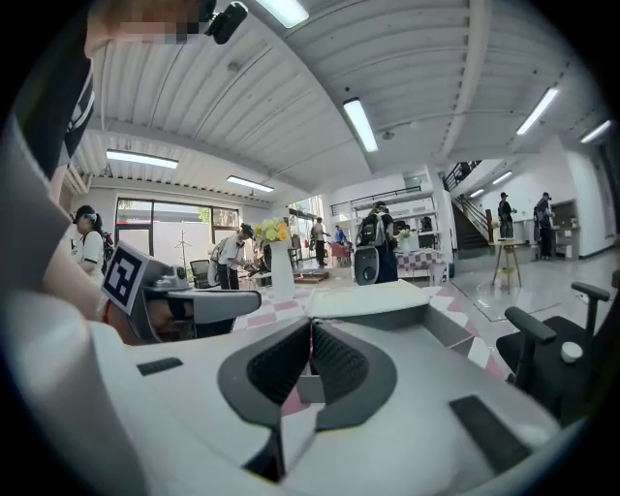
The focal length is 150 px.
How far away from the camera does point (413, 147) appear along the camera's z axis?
2.491 metres

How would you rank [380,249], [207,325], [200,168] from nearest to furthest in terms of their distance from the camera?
[207,325], [380,249], [200,168]

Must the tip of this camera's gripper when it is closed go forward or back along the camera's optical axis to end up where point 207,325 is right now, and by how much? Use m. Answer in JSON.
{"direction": "forward", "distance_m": 0.022}

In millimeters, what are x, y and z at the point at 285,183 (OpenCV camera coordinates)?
(-646, -1563, 3630)

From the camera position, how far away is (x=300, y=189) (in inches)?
162.55

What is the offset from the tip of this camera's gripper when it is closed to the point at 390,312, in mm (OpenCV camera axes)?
(160, 78, 134)

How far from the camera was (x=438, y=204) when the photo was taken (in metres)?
2.615

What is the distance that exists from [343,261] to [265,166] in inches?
155.39

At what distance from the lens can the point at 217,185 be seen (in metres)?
3.485

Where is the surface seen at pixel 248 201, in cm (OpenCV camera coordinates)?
(-215.9, -145.3, 480.4)

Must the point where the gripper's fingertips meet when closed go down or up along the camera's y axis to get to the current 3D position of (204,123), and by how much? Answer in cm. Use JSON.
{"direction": "up", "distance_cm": 181.4}

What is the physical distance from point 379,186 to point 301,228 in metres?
5.054

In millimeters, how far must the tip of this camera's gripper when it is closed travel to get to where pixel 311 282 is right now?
4105

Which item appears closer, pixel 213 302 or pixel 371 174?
pixel 213 302

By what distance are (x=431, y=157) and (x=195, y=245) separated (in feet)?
22.205

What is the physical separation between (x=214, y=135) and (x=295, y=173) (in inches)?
85.99

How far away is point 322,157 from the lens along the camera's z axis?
2.975 m

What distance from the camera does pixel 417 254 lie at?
62.40 inches

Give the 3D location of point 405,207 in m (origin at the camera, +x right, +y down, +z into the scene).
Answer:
(4.970, -1.855, 6.718)

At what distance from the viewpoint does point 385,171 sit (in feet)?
10.847

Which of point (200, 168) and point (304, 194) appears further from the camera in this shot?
point (304, 194)

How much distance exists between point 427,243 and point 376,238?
103.38 inches

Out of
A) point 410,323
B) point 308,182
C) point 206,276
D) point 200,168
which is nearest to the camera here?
point 410,323

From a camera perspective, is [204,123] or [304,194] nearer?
[204,123]

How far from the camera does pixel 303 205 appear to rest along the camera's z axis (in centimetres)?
547.4

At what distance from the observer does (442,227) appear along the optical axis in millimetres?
2578

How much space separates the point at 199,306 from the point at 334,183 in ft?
14.328
